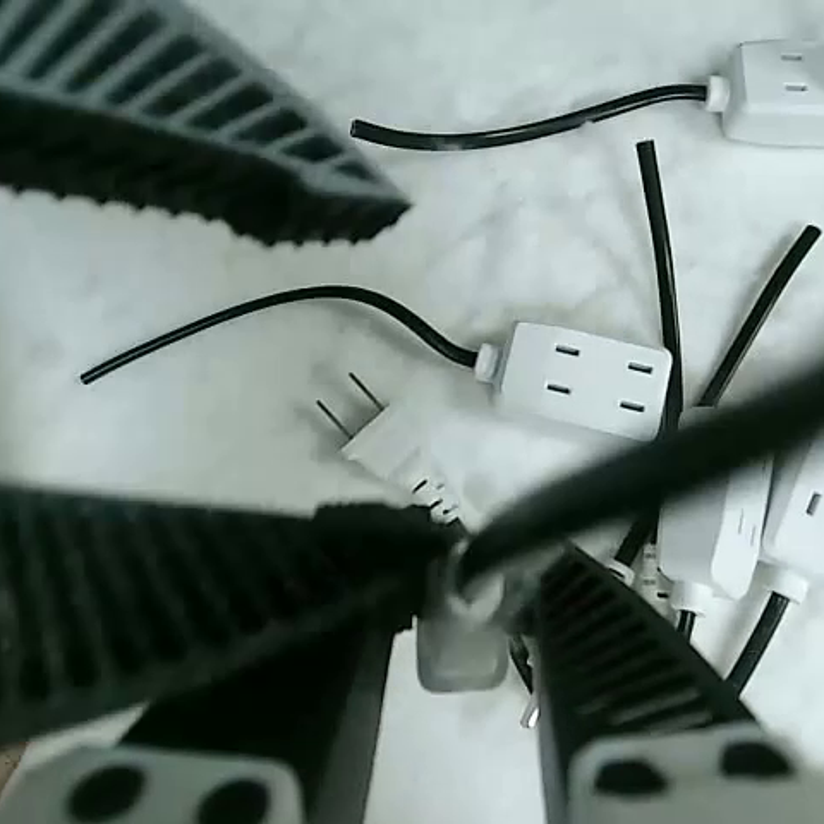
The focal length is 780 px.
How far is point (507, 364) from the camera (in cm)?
23.3
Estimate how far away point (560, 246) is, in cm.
26.0
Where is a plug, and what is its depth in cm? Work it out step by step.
Location: (557, 373)
Opposite edges: (479, 357), (665, 398)
Apparent size = sqrt((665 - 479)^2 + (398 - 357)^2) = 190 px
Real size: about 5.8 cm
Depth = focal length * real size / apparent size = 780 * 5.8 / 190 = 23.8 cm
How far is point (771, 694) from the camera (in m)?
0.229
